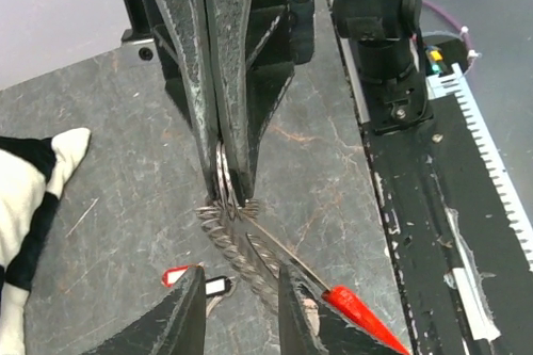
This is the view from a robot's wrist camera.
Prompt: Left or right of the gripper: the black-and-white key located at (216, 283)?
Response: left

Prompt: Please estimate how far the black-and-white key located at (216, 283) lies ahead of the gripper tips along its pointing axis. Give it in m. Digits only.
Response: 0.189

